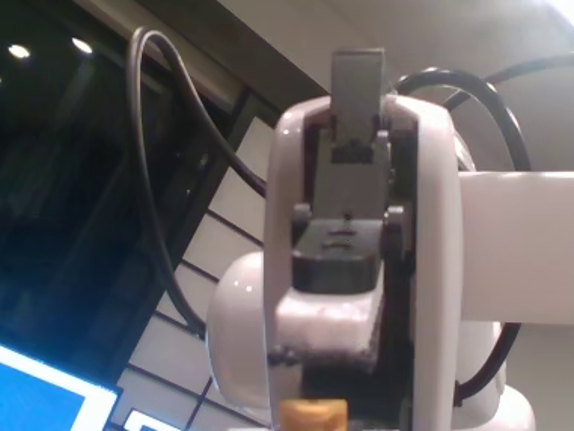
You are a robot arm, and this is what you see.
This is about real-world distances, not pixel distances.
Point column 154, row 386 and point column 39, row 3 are 1.16 metres apart.
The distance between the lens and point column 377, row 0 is 2.58 metres.
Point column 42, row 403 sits 2.13 metres from the camera.
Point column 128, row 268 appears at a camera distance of 2.80 metres.
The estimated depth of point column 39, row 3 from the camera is 2.61 metres.
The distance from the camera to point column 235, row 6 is 2.57 metres.
